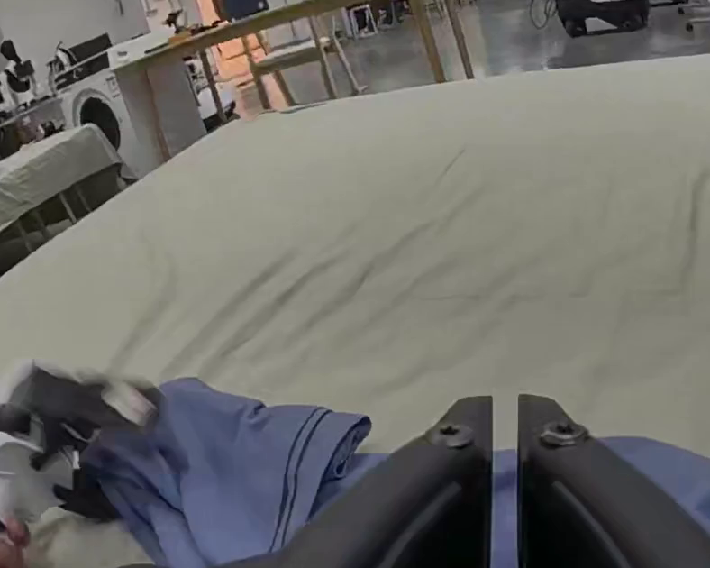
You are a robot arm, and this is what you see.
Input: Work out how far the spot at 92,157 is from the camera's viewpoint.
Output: Its depth is about 1.946 m.
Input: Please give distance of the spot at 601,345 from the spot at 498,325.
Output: Just about 0.083 m.
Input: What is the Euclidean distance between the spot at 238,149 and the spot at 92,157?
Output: About 1.164 m.
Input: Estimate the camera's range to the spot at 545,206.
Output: Somewhere near 0.506 m.
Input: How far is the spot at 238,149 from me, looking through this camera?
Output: That's 1.150 m.
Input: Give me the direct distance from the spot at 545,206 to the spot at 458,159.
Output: roughly 0.220 m
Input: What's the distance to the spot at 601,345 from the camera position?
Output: I'd say 0.325 m.
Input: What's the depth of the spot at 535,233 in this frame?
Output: Depth: 0.471 m.
